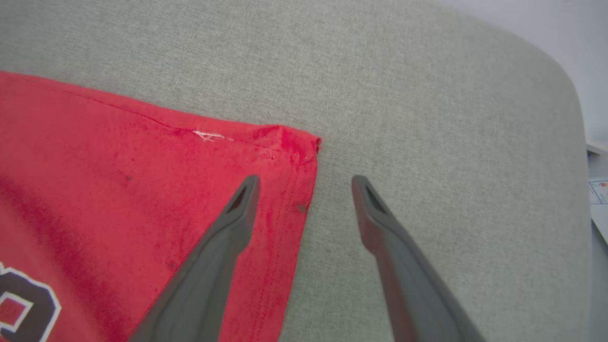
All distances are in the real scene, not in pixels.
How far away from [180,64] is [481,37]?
297 mm

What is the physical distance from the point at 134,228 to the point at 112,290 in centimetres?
3.8

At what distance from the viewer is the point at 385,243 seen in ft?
0.237

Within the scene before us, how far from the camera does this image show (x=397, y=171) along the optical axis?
17.7 cm

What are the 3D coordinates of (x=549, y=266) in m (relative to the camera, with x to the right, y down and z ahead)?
(0.210, 0.083, 0.183)

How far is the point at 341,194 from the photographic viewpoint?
0.166 meters

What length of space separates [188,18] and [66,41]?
91 mm

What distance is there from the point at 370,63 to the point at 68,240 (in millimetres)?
252

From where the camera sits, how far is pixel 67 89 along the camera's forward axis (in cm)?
15.3

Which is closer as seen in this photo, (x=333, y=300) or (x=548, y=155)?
(x=333, y=300)

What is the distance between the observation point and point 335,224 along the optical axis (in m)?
0.161

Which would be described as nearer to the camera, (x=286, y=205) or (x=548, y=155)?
(x=286, y=205)

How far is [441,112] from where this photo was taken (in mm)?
197

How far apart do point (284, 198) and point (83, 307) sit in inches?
5.27

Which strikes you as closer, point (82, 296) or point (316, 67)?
point (82, 296)

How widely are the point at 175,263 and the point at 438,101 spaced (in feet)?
0.770

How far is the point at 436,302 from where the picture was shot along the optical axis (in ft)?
0.185

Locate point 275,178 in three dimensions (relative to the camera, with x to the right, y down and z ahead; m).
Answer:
(-0.019, 0.007, 0.159)

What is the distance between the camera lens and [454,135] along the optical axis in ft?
0.635

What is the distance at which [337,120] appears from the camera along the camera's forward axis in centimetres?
17.9

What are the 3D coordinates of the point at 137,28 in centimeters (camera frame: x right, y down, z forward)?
(-12.9, -10.9, 17.5)
